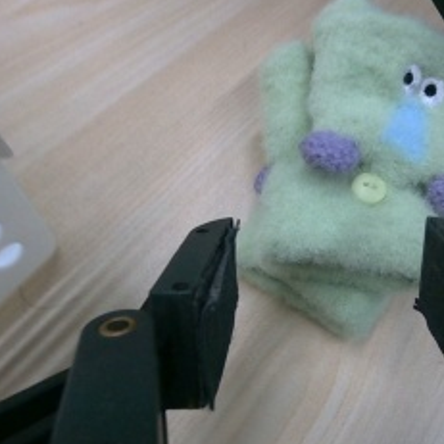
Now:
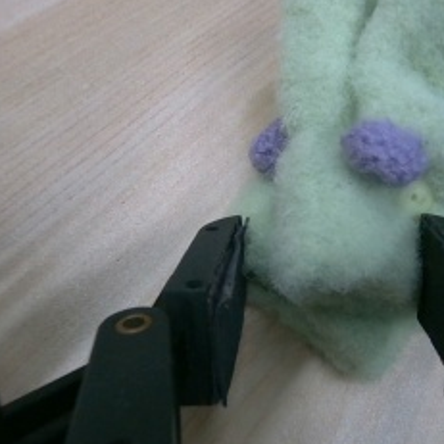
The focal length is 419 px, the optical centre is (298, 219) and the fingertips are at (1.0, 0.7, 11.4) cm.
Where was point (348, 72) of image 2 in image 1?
[305, 107]
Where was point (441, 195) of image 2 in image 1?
[391, 180]
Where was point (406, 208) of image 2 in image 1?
[359, 193]
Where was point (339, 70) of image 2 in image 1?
[294, 118]
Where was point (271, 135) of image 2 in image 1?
[268, 170]
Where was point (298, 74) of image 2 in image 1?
[271, 128]
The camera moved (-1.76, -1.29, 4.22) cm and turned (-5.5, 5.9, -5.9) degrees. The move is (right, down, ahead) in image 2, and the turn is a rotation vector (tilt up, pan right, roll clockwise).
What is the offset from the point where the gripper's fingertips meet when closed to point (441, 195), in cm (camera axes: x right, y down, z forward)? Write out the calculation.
Same point in image 1: (391, 180)
Lens distortion: small
Corrected for the turn = (391, 180) rotated by (5.5, -5.9, 5.9) degrees = (353, 148)
Disparity in x = 353 - 441 = -88 px
Pixels from centre = 353 - 298 = 55 px
Depth = (focal length * move right - pixels from centre * move ahead) / disparity = (419 * (-1.76) - 55 * 4.22) / (-88) = (-737.44 - 232.1) / (-88) = -969.54 / (-88) = 11.0 cm
Right of the camera = (x - centre x) * depth / focal length = (441 - 298) * 11.0 / 419 = 3.8 cm
Down from the camera = (y - centre y) * depth / focal length = (195 - 219) * 11.0 / 419 = -0.6 cm
From the fingertips = (right, down, depth) - fingertips = (3.8, -0.6, 11.0) - (1.0, 0.7, 11.4) = (2.8, -1.3, -0.4) cm
If I closed now, would that point be between the fingertips? maybe
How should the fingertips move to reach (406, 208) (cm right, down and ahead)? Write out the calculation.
Same point in image 1: (359, 193)
Lens distortion: small
Corrected for the turn = (359, 193) rotated by (5.5, -5.9, 5.9) degrees = (320, 157)
Disparity in x = 320 - 406 = -86 px
Pixels from centre = 320 - 298 = 22 px
Depth = (focal length * move right - pixels from centre * move ahead) / disparity = (419 * (-1.76) - 22 * 4.22) / (-86) = (-737.44 - 92.84) / (-86) = -830.28 / (-86) = 9.7 cm
Right of the camera = (x - centre x) * depth / focal length = (406 - 298) * 9.7 / 419 = 2.5 cm
Down from the camera = (y - centre y) * depth / focal length = (208 - 219) * 9.7 / 419 = -0.3 cm
From the fingertips = (right, down, depth) - fingertips = (2.5, -0.3, 9.7) - (1.0, 0.7, 11.4) = (1.5, -1.0, -1.7) cm
If I closed now, would that point be between the fingertips? maybe
